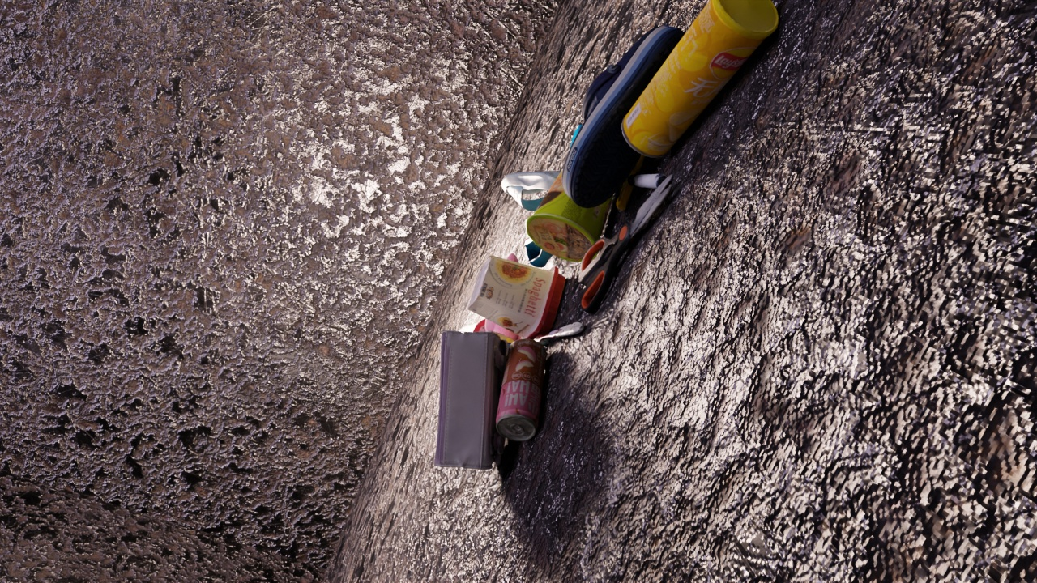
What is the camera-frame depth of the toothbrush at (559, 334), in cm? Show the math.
Edge pixels: (534, 341), (584, 326)
Real span across the line of sight ≈ 7.3 cm
Apparent span = √((584 - 534)² + (341 - 326)²) = 52 px
Focal length ≈ 740 px
Depth = focal length × real span / apparent span = 740 × 7.3 / 52 = 103.9 cm
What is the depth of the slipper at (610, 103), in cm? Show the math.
Edge pixels: (656, 27), (592, 207)
Real span across the line of sight ≈ 24.6 cm
Apparent span = √((656 - 592)² + (207 - 27)²) = 191 px
Depth = focal length × real span / apparent span = 740 × 24.6 / 191 = 95.3 cm
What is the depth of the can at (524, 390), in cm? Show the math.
Edge pixels: (530, 339), (513, 440)
Real span across the line of sight ≈ 14.5 cm
Apparent span = √((530 - 513)² + (440 - 339)²) = 102 px
Depth = focal length × real span / apparent span = 740 × 14.5 / 102 = 105.2 cm
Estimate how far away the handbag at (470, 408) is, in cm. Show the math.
Edge pixels: (474, 331), (466, 468)
Real span across the line of sight ≈ 20.5 cm
Apparent span = √((474 - 466)² + (468 - 331)²) = 137 px
Depth = focal length × real span / apparent span = 740 × 20.5 / 137 = 110.7 cm
